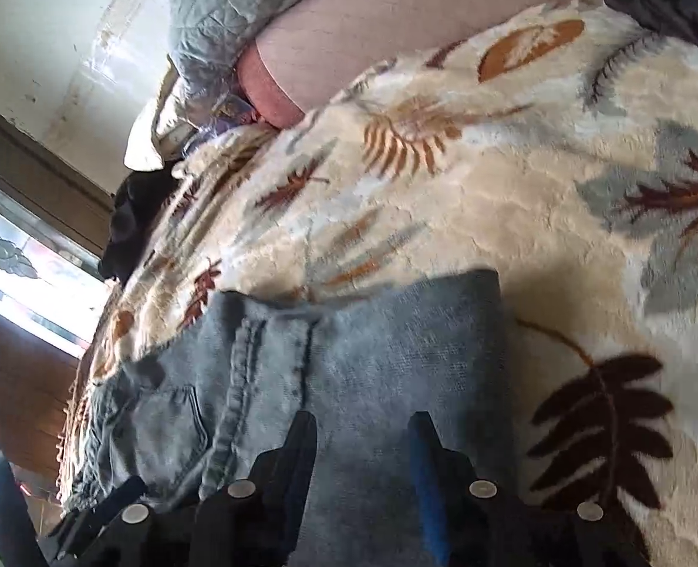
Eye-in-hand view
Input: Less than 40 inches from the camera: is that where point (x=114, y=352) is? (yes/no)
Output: yes
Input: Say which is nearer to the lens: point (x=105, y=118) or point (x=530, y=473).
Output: point (x=530, y=473)
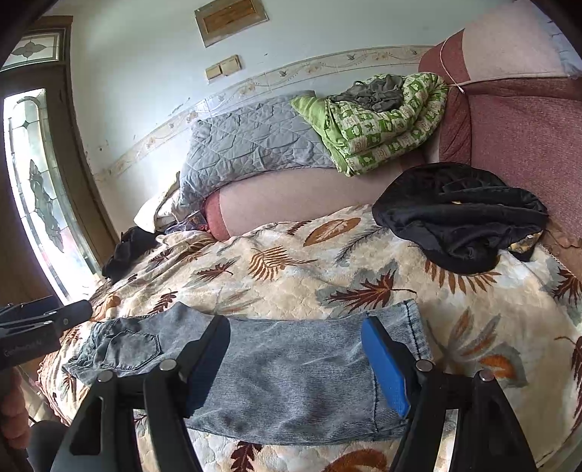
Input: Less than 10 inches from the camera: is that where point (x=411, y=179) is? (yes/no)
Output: no
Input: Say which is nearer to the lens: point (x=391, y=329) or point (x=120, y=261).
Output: point (x=391, y=329)
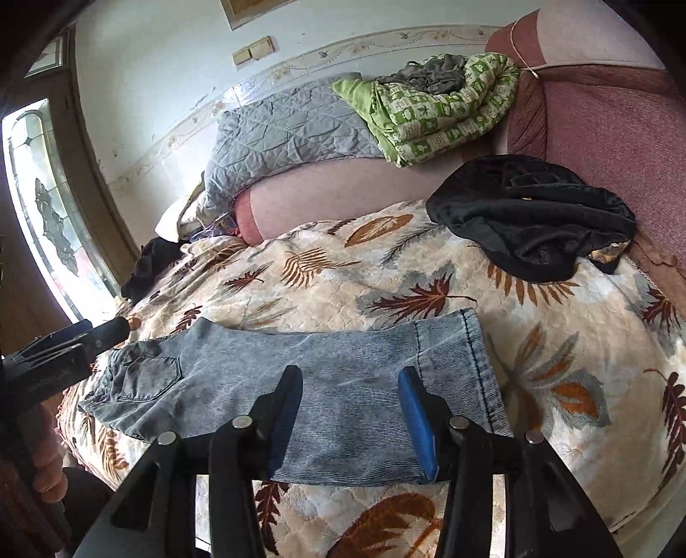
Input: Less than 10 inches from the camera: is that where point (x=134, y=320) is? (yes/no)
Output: no
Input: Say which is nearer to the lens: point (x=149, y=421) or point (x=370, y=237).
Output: point (x=149, y=421)
